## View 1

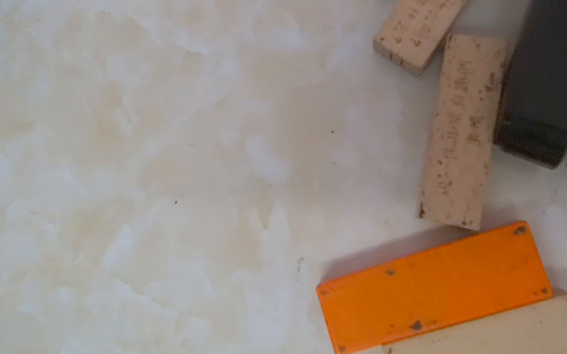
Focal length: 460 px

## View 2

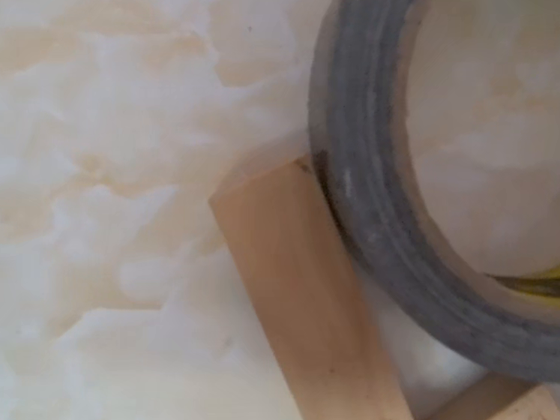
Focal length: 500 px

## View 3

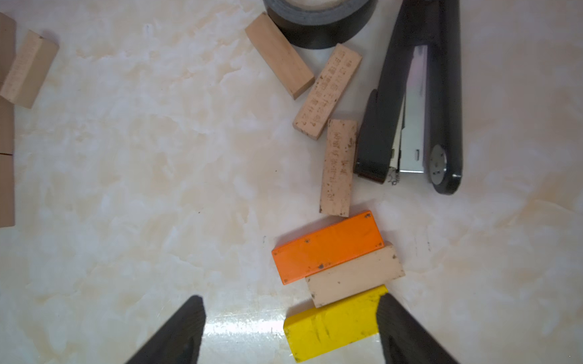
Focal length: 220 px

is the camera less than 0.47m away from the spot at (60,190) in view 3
yes
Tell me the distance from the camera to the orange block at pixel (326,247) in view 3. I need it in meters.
0.188m
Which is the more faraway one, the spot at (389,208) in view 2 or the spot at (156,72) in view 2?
the spot at (156,72) in view 2
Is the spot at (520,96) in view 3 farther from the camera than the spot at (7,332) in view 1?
no
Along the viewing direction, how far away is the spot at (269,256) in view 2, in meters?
0.114m
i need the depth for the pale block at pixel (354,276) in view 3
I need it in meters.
0.183m
